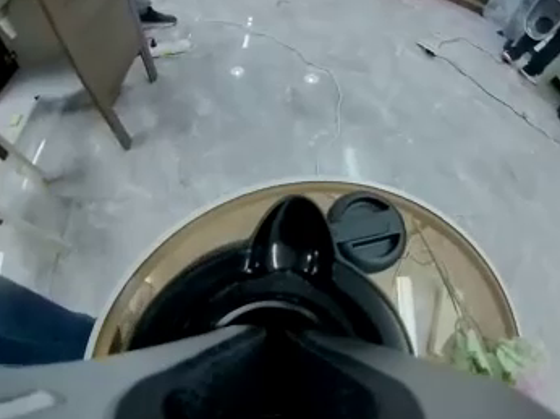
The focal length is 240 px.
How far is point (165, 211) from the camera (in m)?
0.788
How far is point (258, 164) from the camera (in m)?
0.885
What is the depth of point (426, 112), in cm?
108.2
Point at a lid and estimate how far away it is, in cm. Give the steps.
Position in the image: (366, 228)
Edges: (356, 192), (382, 271)
Size in the image = √((382 − 356)² + (271 − 192)²) = 83 px
Physical size ≈ 8.6 cm
Depth = focal length × physical size / size in the image = 240 × 8.6 / 83 = 24.9 cm
